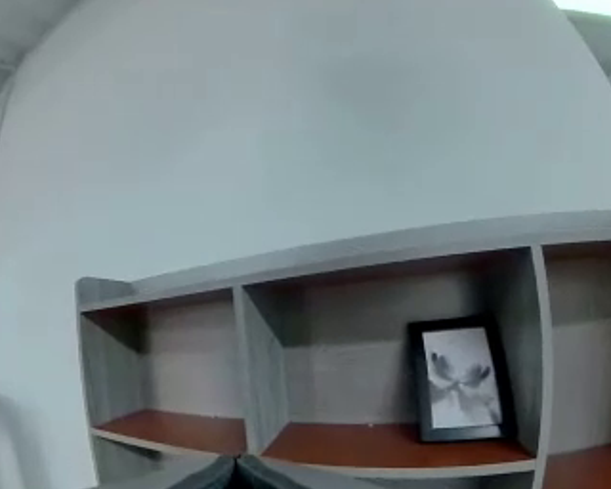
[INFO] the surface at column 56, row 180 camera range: 67.5cm
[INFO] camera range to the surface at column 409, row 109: 46.0cm
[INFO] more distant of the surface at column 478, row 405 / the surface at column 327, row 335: the surface at column 327, row 335
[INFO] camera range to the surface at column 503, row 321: 36.0cm
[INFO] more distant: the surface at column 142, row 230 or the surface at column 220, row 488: the surface at column 142, row 230
